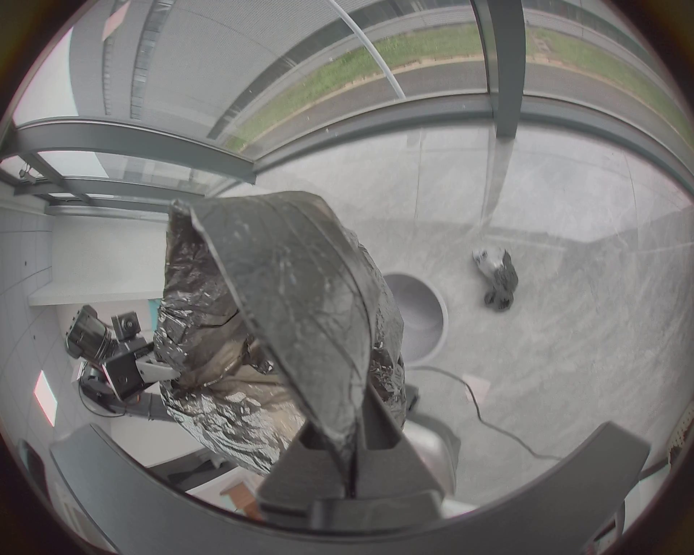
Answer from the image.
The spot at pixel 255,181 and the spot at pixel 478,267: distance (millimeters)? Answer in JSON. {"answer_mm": 1459}
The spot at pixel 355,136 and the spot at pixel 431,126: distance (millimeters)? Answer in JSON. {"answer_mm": 330}
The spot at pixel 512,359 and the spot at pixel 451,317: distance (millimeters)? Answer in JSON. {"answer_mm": 248}
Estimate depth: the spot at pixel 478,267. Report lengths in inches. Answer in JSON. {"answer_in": 19.3}
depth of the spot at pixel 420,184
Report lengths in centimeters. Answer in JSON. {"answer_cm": 58.1}
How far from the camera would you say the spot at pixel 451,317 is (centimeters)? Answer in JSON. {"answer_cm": 54.8}
